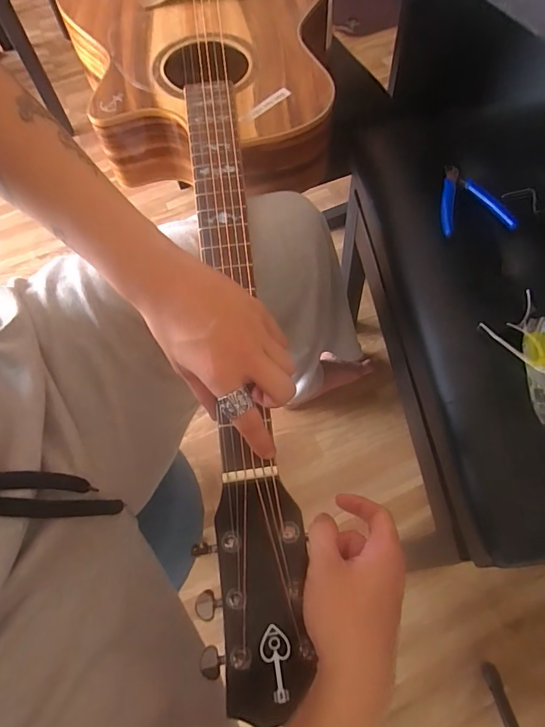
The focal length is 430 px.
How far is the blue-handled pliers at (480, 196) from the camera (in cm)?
49.9
